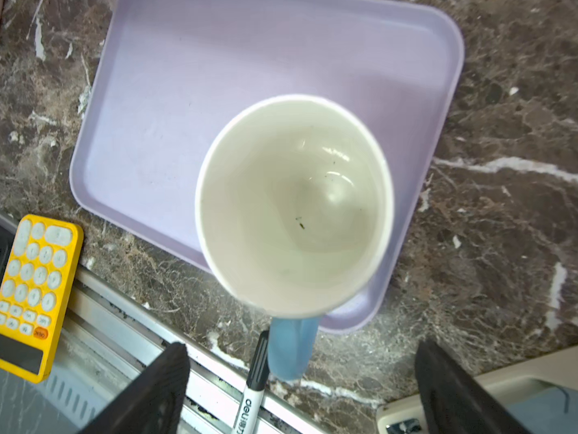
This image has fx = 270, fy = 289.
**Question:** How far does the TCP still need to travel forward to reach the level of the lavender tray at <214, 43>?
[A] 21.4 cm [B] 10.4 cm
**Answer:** [A]

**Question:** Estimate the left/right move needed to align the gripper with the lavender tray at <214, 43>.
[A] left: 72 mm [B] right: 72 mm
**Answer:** [A]

